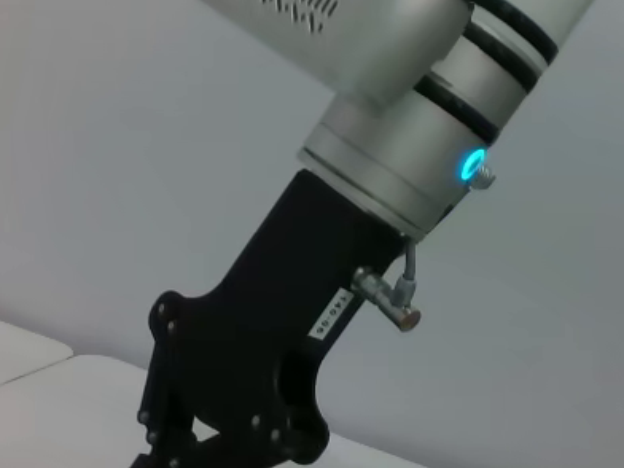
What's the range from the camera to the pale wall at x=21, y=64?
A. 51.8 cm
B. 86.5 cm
B. 86.5 cm

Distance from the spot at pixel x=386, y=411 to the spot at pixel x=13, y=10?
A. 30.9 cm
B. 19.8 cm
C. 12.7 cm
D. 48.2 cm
D. 48.2 cm

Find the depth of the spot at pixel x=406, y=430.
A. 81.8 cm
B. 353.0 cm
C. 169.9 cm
A. 81.8 cm

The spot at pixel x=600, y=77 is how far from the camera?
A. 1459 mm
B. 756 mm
B. 756 mm

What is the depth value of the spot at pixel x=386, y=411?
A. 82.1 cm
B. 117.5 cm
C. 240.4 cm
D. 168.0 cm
A. 82.1 cm

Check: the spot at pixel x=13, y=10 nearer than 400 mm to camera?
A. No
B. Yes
A. No

